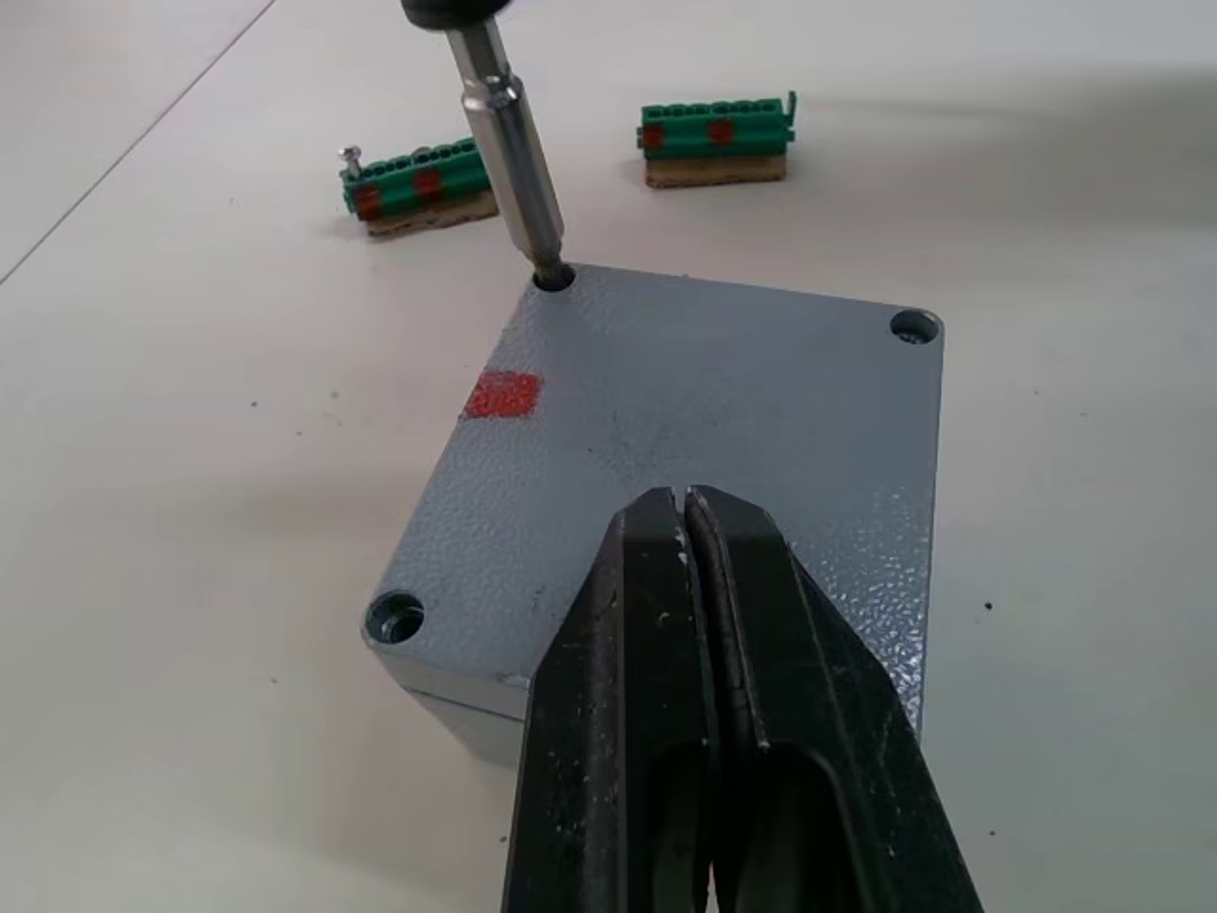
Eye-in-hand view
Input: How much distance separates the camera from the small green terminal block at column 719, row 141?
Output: 223 millimetres.
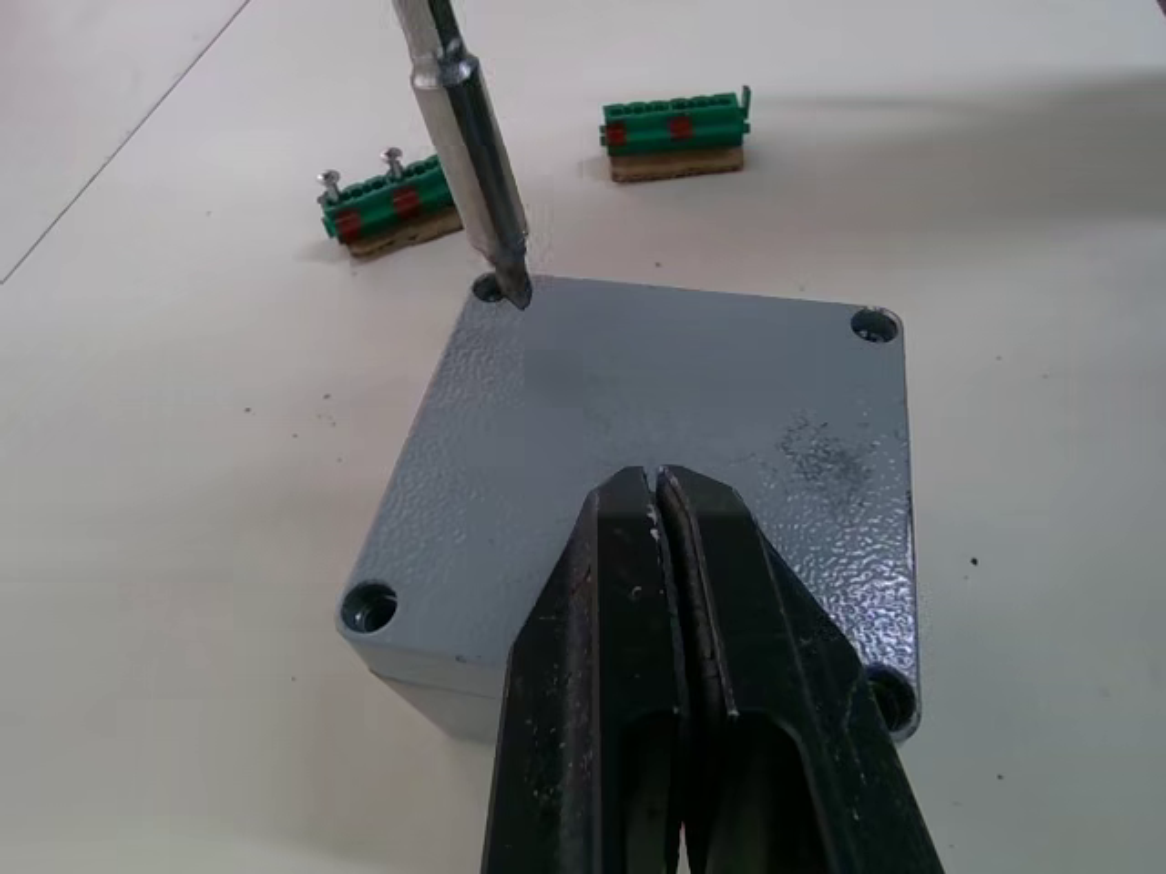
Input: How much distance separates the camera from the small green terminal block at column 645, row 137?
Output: 222 millimetres.
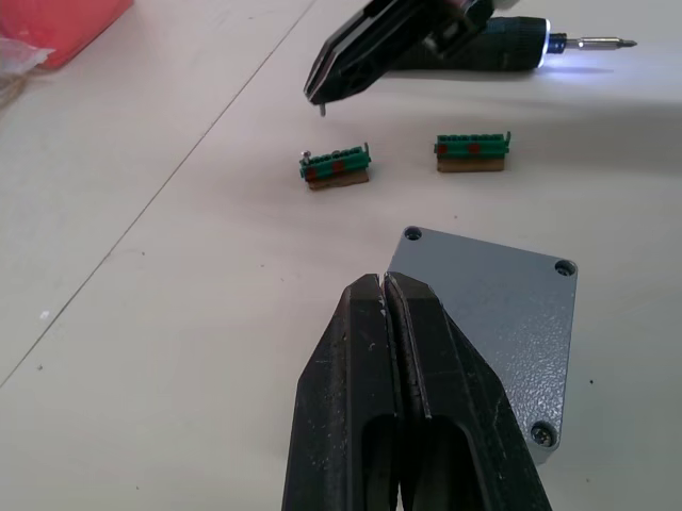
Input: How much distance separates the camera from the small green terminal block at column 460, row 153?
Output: 272 millimetres.
